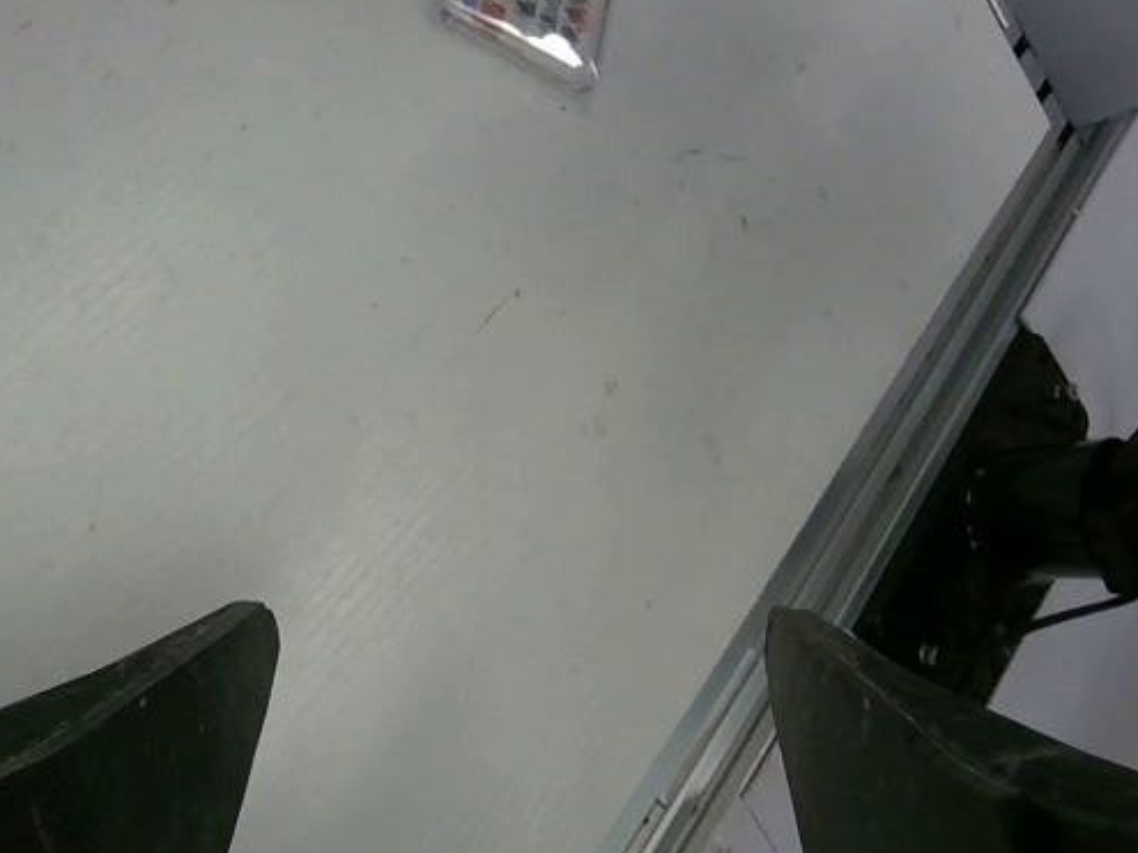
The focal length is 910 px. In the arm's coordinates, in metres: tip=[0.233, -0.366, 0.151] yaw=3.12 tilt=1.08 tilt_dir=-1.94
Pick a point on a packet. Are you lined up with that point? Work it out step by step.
Packet: pixel (532, 1)
Spot straight below the gripper: (286, 618)
Error right in the image ≈ 0.076 m
Error up in the image ≈ 0.216 m
Image right, in the arm's axes = (cos(yaw), sin(yaw)) = (cos(3.12), sin(3.12)) = (-1.000, 0.022)
Image up, in the arm's axes = (-sin(yaw), cos(yaw)) = (-0.022, -1.000)
Move = error right · image right + error up · image up = 0.076 · (-1.000, 0.022) + 0.216 · (-0.022, -1.000) = (-0.081, -0.214) m
New position = tip + move = (0.233, -0.366) + (-0.081, -0.214) = (0.152, -0.580) m
Length of the move = √((-0.081)² + (-0.214)²) = 0.229 m
Lined up (within 0.02 m)? 0.229 ≥ 0.02, so no
